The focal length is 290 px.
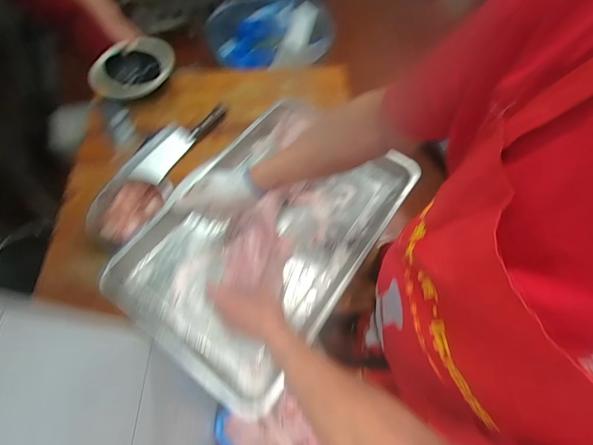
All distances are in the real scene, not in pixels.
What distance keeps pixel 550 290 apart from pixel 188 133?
0.849 meters

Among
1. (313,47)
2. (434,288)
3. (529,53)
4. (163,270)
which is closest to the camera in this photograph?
(529,53)

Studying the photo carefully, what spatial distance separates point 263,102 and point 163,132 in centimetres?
35.2

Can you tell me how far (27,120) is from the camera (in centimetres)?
153.8

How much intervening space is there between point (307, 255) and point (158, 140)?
0.533 metres

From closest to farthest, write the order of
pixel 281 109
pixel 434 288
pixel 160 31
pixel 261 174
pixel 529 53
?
pixel 529 53, pixel 434 288, pixel 261 174, pixel 281 109, pixel 160 31

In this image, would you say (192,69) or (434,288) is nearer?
(434,288)

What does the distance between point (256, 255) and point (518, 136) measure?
37.5 cm

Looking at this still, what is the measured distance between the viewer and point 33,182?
1.287m

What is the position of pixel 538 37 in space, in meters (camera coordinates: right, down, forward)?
(0.170, -0.130, 0.202)

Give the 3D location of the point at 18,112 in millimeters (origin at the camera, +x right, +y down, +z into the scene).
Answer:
(-1401, -553, 1458)

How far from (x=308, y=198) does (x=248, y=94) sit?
514mm

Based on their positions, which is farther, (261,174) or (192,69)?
(192,69)

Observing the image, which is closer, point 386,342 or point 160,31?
point 386,342

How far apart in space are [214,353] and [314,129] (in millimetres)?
425

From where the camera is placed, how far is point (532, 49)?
0.209m

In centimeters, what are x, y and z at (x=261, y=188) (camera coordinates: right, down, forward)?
(-6.1, -5.8, 49.5)

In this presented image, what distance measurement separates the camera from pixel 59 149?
1396 millimetres

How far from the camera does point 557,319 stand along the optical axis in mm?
183

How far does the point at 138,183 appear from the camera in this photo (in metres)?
0.744

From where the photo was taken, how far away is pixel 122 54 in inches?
35.52

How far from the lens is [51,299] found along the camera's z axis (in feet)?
1.954

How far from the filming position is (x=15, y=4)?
125.3 cm
